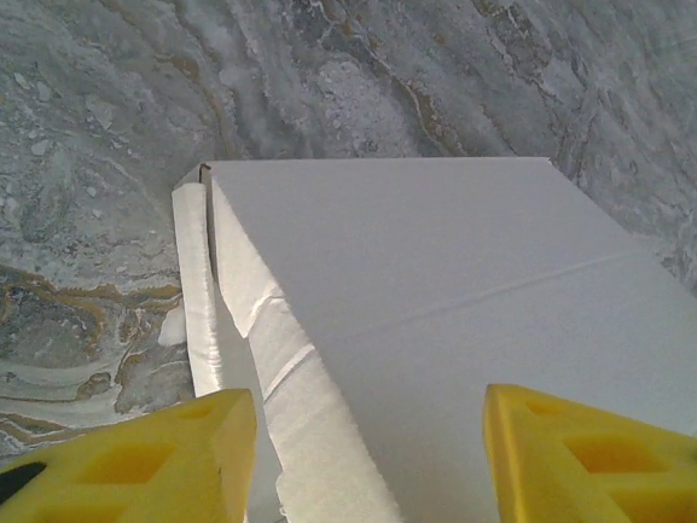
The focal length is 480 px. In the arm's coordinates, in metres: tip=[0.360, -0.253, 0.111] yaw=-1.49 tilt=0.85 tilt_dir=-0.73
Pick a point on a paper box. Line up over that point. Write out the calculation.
Paper box: at (390, 288)
Going straight down, the gripper lands at: (290, 387)
Gap right in the picture ≈ 0.034 m
Gap up in the picture ≈ 0.023 m
Picture right, in the arm's axes = (cos(yaw), sin(yaw)) = (cos(-1.49), sin(-1.49)) = (0.081, -0.997)
Picture up, in the arm's axes = (-sin(yaw), cos(yaw)) = (0.997, 0.081)
Move = gap right * picture right + gap up * picture up = 0.034 * (0.081, -0.997) + 0.023 * (0.997, 0.081) = (0.026, -0.032) m
Target = tip + move = (0.360, -0.253) + (0.026, -0.032) = (0.386, -0.285) m
Distance to move = sqrt(0.026^2 + (-0.032)^2) = 0.041 m
Lined up before moving (within 0.02 m)? 0.041 >= 0.02, so no
